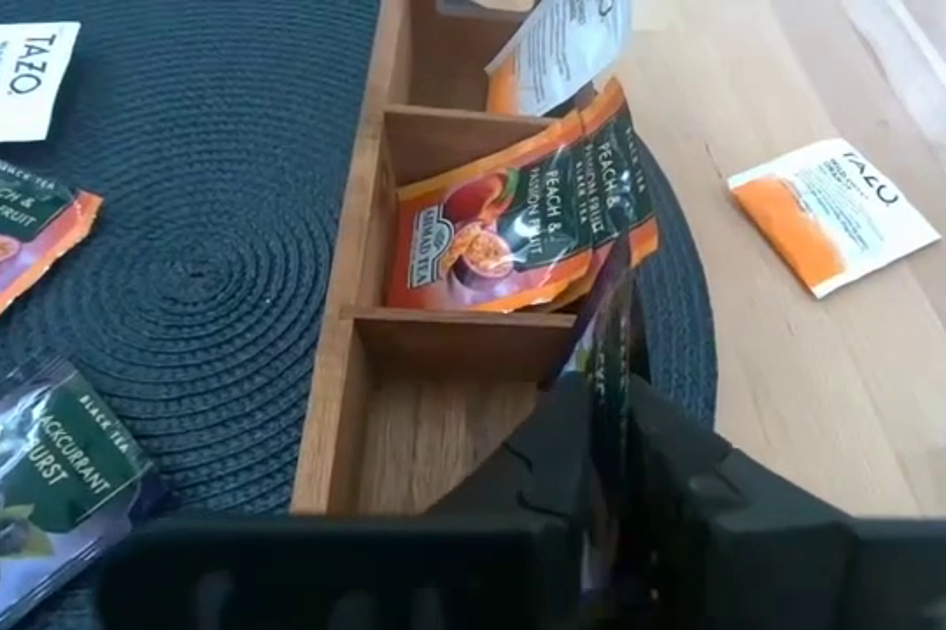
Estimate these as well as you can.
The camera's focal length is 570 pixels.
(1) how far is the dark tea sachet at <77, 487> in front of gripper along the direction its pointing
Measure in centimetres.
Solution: 3 centimetres.
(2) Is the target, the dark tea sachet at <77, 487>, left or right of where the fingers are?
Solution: Left.
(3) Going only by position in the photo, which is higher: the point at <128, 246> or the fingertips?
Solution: The point at <128, 246>.
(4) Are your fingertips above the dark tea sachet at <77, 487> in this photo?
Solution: Yes.
